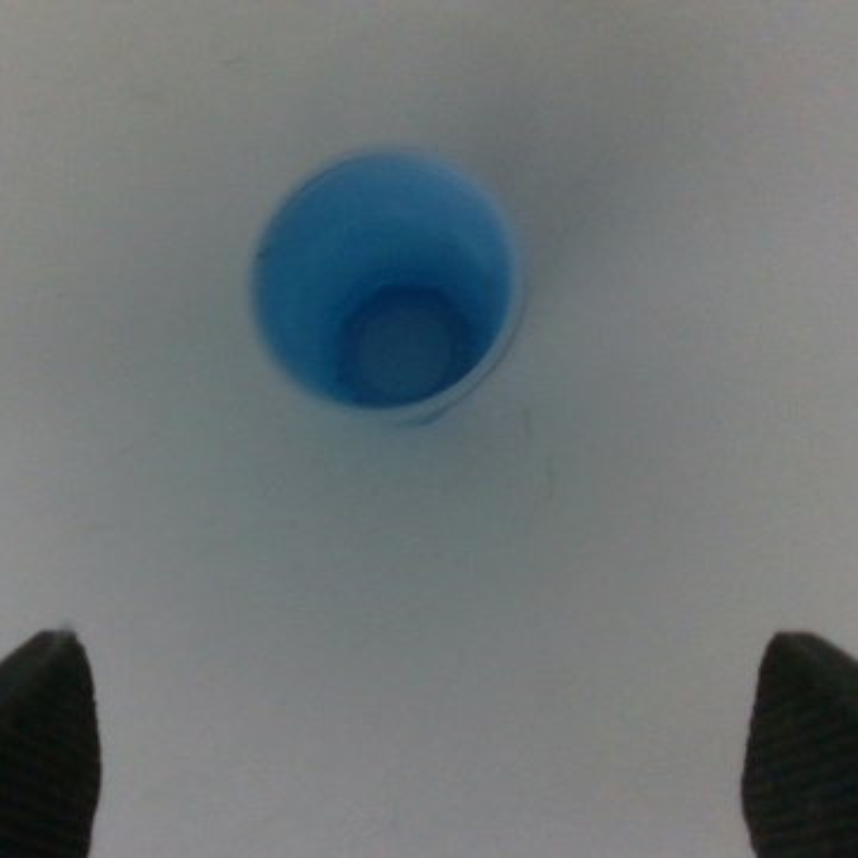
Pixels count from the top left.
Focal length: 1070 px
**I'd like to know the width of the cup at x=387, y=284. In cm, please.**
6.8 centimetres.

